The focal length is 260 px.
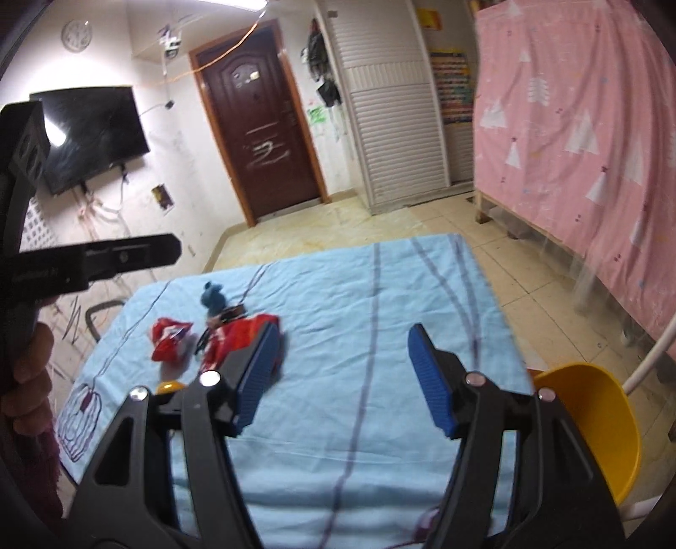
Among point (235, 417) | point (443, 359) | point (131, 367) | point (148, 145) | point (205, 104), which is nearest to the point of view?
point (235, 417)

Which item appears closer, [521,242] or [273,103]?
[521,242]

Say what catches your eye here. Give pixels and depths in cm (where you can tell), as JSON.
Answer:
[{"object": "dark brown door", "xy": [262, 139], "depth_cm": 228.2}, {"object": "yellow bin", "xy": [592, 422]}]

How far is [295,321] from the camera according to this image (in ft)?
0.830

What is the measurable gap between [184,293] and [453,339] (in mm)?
373

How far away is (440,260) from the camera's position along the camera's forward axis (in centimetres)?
27.3

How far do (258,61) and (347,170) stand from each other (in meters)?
1.498

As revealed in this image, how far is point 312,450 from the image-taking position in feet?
0.466

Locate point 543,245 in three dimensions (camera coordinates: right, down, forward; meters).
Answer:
(1.084, -0.111, 1.090)

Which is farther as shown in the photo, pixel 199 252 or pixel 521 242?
pixel 199 252

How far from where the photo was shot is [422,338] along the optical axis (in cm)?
10.3

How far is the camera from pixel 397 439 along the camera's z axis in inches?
5.40

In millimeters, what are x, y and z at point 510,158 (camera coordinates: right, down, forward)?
(935, -600, 1141)

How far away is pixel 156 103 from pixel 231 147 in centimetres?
92.9

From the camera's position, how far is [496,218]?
1.530m

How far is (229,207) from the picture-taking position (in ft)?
8.210

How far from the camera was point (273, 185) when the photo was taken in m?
2.527

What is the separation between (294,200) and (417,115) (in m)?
1.514
